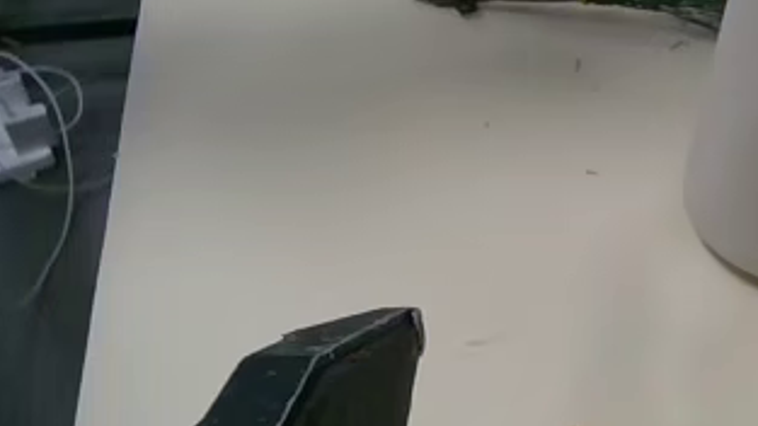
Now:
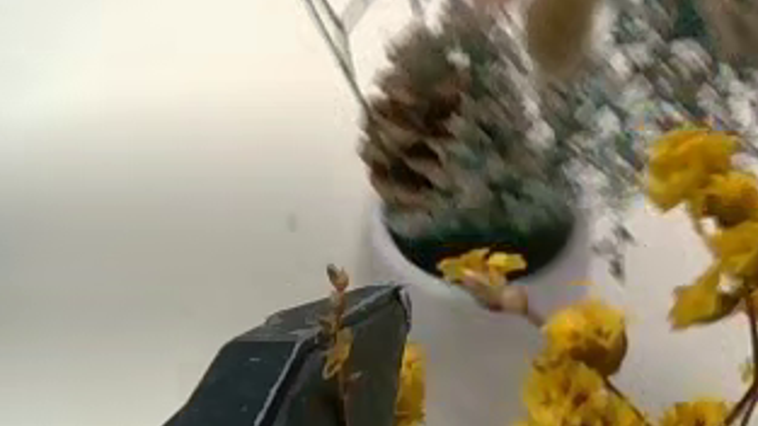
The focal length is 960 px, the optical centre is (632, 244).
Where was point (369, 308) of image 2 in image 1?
on the gripper
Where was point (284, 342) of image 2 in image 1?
on the gripper
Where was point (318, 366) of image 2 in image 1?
on the gripper
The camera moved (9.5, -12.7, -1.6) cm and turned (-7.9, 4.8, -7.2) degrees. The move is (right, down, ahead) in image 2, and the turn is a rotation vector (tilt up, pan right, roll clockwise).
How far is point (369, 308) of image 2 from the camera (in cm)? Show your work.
In image 1: it moves with the camera, so can't triangulate
Depth by eye: about 8.9 cm
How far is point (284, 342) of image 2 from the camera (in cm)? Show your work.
In image 1: it moves with the camera, so can't triangulate
Depth by eye: about 7.8 cm
